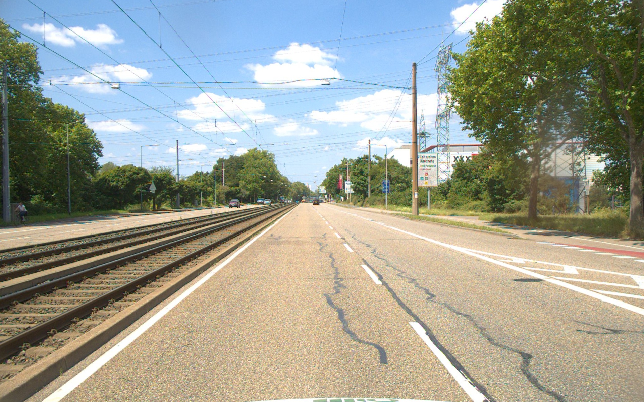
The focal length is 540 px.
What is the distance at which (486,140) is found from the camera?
33.2 m

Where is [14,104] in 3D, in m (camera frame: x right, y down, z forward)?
(-26.51, -7.54, 45.91)

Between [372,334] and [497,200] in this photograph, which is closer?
[372,334]

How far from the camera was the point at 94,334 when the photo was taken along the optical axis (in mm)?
6279

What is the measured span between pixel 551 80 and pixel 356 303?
20273 mm

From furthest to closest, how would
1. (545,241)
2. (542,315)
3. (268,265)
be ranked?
(545,241) > (268,265) > (542,315)

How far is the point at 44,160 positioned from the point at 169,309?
144ft

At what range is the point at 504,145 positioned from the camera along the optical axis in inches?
1139

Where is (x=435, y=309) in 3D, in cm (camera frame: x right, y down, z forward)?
(153, 150, 763)

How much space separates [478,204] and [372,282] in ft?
168

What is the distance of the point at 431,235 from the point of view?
74.9ft

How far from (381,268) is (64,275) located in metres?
6.91

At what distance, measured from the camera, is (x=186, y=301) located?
7.97 m

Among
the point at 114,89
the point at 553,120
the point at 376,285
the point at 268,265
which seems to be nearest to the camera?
the point at 376,285

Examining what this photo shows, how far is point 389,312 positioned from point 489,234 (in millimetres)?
17533

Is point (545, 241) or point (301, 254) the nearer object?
point (301, 254)

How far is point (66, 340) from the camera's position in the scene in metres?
6.40

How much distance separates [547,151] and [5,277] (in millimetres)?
30664

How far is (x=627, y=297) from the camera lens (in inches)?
339

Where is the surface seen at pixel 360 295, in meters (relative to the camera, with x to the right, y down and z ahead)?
(0.53, 1.50, 8.69)

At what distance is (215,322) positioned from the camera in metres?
6.78

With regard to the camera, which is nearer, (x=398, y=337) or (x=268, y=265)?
(x=398, y=337)

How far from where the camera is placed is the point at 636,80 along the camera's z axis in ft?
71.0
